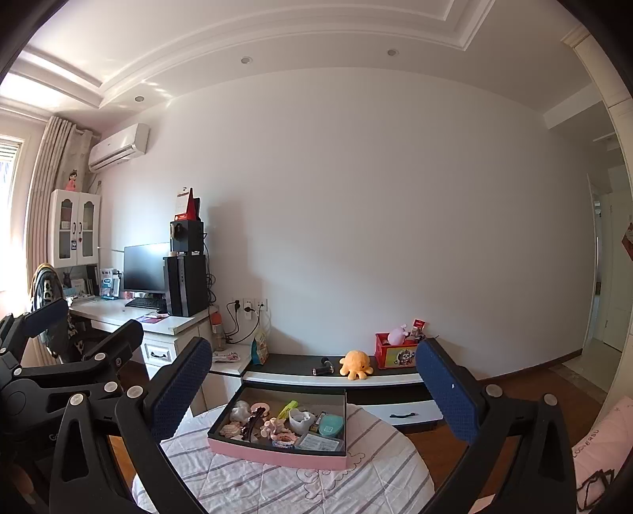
Q: Width across the orange plush at <355, 363>, please.
A: It measures about 0.15 meters.
Q: depth of the orange plush at <355, 363>
A: It's 1.30 meters away.
Q: Please give distance of the orange plush at <355, 363> from the red box at <390, 356>.
A: I'd say 0.24 meters.
Q: The red box at <390, 356> — depth?
A: Around 1.36 meters.
